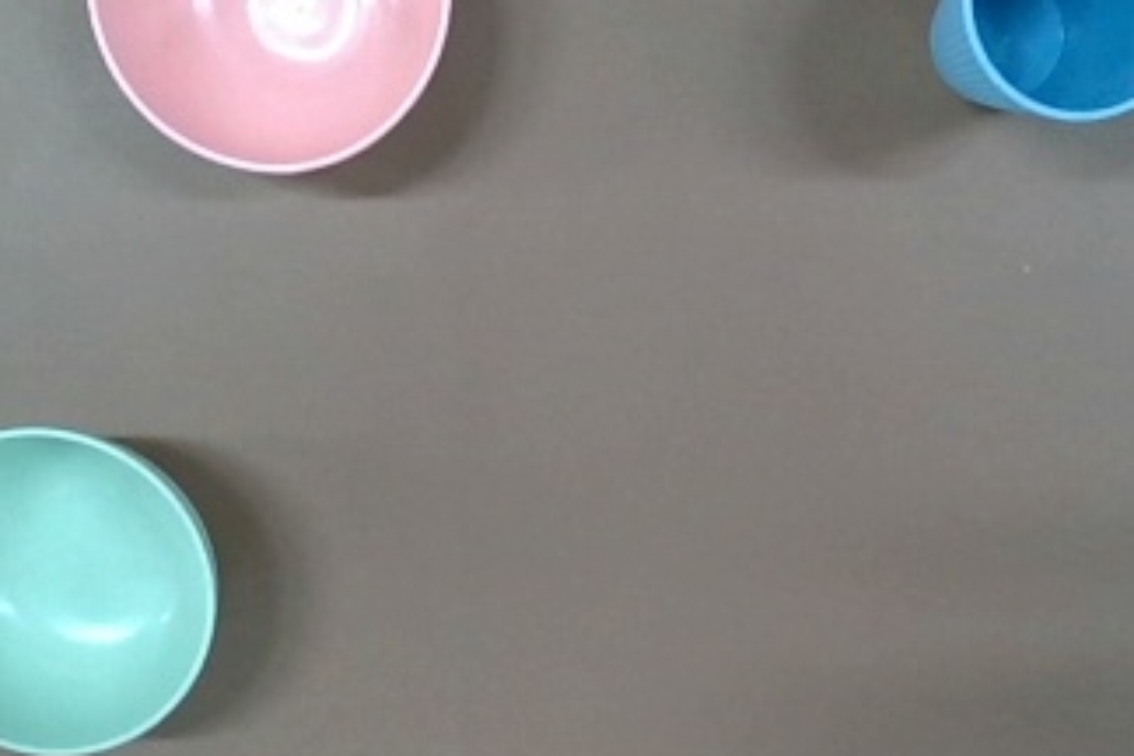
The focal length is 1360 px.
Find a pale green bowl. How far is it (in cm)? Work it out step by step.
Pixel: (43, 565)
Edges: (47, 428), (47, 754)
Size in the image = 754 - 428 = 326 px
Physical size ≈ 13.4 cm
Distance from the camera = focal length × physical size / size in the image = 1360 × 13.4 / 326 = 55.9 cm
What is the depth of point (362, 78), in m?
0.541
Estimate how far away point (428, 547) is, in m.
0.593
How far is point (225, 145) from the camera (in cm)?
53.1
